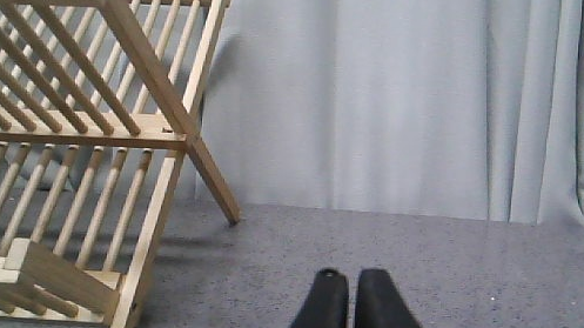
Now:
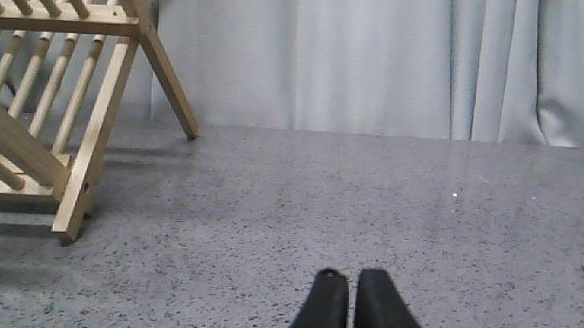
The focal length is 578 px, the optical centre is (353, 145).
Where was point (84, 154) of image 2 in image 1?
[132, 275]
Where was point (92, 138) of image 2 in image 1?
[140, 258]
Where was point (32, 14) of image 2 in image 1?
[87, 132]
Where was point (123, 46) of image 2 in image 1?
[171, 159]
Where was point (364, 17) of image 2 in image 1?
[401, 100]
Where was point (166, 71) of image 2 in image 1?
[210, 171]
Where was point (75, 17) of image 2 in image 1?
[127, 134]
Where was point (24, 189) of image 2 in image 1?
[77, 317]
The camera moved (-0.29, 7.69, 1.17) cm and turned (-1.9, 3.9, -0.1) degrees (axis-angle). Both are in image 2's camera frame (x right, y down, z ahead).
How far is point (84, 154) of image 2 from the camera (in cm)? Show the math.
Same point in image 1: (132, 275)
Lens distortion: small
With the camera's turn undone = (132, 275) rotated by (1.9, -3.9, 0.1) degrees = (87, 258)
Shift in y = 258 - 154 = 104 px
Pixels from centre = 258 - 145 = 113 px
Depth = (focal length × move down - pixels from centre × move ahead) / shift = (578 × 7.69 - 113 × 1.17) / 104 = (4444.82 - 132.21) / 104 = 4312.61 / 104 = 41.5 cm
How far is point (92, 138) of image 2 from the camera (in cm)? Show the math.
Same point in image 1: (140, 258)
Lens distortion: small
With the camera's turn undone = (140, 258) rotated by (1.9, -3.9, 0.1) degrees = (95, 241)
Shift in y = 241 - 138 = 103 px
Pixels from centre = 241 - 145 = 96 px
Depth = (focal length × move down - pixels from centre × move ahead) / shift = (578 × 7.69 - 96 × 1.17) / 103 = (4444.82 - 112.32) / 103 = 4332.5 / 103 = 42.1 cm
